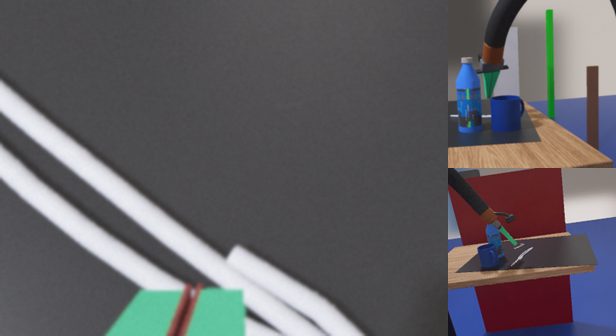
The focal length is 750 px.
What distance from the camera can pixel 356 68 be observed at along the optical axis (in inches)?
7.51

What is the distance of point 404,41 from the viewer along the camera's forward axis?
0.192 metres

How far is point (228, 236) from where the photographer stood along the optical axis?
0.182 m

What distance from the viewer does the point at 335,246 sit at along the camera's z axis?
180 millimetres
